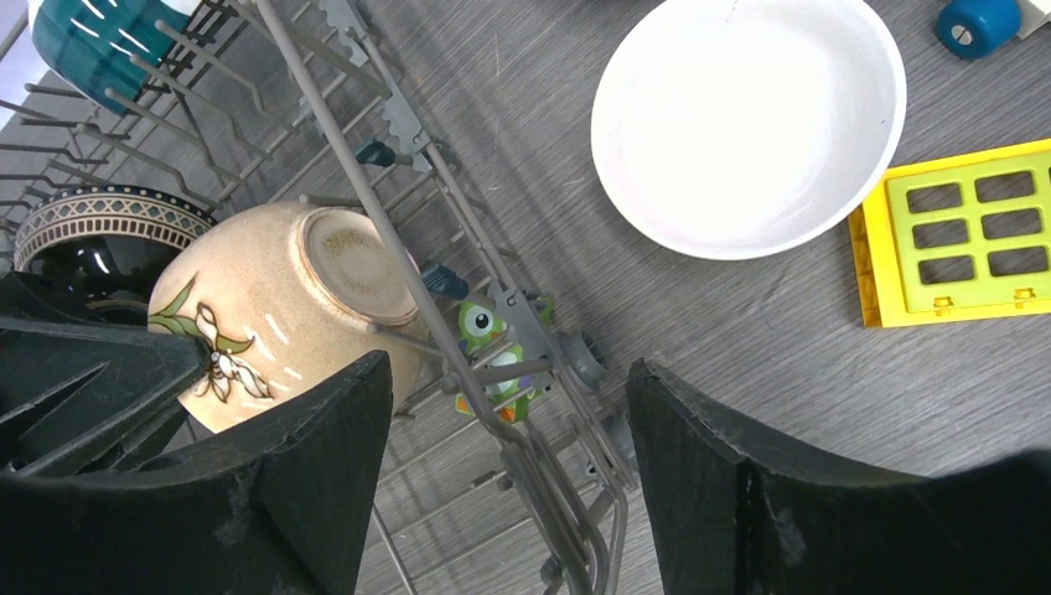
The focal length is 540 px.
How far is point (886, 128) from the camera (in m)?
0.189
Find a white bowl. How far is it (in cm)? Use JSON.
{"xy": [750, 110], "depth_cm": 22.2}
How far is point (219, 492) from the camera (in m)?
0.064
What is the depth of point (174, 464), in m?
0.074
